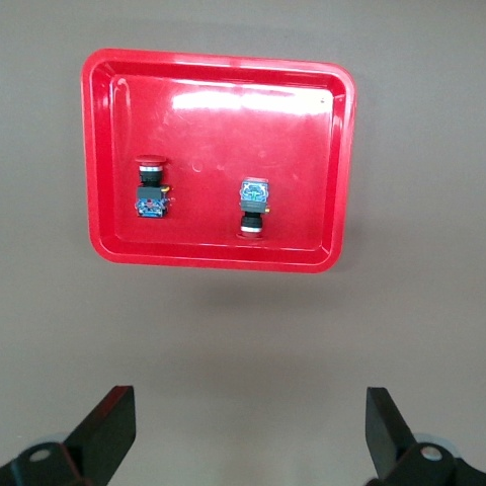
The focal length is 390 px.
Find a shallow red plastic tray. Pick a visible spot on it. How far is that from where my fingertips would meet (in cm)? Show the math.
Where the fingertips would meet: at (251, 395), depth: about 16.4 cm
Shallow red plastic tray: at (229, 120), depth: about 50.6 cm
Forward = object depth - fingertip depth = 50.6 - 16.4 = 34.2 cm
Right of the fingertips: about -5.1 cm
Down from the fingertips: about -22.6 cm
Total distance = sqrt(forward^2 + right^2 + down^2) = sqrt(34.2^2 + (-5.1)^2 + (-22.6)^2) = 41.3 cm
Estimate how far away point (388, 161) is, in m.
0.524
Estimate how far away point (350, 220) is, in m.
0.542
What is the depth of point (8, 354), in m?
0.577
